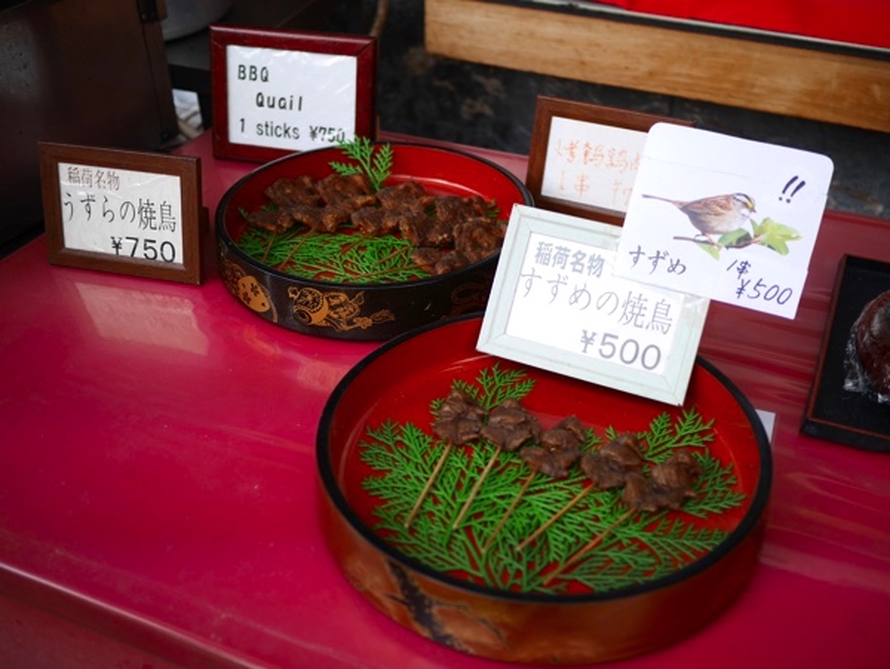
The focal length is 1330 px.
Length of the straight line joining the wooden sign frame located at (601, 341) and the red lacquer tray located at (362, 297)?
197 millimeters
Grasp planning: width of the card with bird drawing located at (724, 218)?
135 millimeters
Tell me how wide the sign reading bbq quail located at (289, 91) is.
158 millimeters
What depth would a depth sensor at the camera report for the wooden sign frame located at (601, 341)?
1010 millimeters
